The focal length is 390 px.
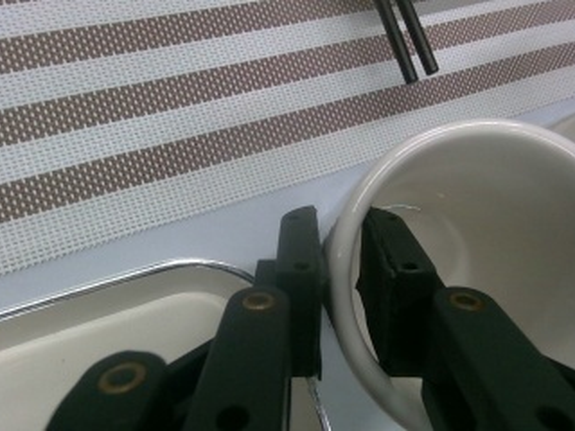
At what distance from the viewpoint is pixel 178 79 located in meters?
0.136

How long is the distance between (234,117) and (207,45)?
0.092ft

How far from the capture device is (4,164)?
0.120 meters

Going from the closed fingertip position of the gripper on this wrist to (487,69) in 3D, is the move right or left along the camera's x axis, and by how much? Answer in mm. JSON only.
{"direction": "right", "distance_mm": 76}

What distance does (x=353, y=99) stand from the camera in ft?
0.495

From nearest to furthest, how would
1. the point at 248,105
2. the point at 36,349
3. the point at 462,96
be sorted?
the point at 36,349 → the point at 248,105 → the point at 462,96

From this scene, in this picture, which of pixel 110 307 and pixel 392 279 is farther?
pixel 110 307

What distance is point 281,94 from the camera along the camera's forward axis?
0.144 m

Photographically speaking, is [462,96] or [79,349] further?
[462,96]

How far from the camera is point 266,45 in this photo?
14.6 cm

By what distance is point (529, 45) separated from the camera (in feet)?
0.581

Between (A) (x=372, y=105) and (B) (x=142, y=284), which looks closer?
(B) (x=142, y=284)

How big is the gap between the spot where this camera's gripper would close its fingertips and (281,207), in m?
0.031

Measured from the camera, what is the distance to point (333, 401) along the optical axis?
0.130m

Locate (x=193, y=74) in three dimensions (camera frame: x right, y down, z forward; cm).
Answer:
(-3.3, -5.0, 13.8)

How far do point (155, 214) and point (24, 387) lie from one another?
2.34 inches

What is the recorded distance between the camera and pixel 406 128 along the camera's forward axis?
15.5 centimetres

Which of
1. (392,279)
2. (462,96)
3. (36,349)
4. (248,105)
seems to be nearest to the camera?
(392,279)

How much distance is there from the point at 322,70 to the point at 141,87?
0.066 m

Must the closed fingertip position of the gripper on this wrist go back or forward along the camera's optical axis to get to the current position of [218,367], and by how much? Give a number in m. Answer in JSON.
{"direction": "back", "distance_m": 0.056}

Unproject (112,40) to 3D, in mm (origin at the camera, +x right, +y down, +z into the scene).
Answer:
(-59, -59, 133)

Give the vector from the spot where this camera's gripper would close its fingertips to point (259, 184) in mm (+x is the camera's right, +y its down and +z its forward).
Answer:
(-23, -19, 24)

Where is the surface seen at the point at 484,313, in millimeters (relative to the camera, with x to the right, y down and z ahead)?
(34, 17, 66)

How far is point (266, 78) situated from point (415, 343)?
0.107m

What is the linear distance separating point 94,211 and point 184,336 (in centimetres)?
4.8

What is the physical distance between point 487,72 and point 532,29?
0.039 meters

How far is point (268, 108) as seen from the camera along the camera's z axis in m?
0.142
